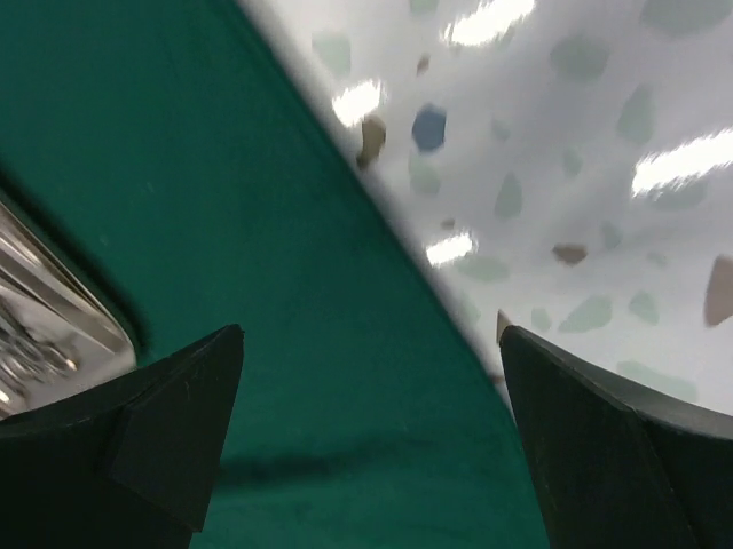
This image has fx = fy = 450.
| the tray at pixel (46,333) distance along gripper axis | 8cm |
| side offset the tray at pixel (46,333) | left: 22cm |
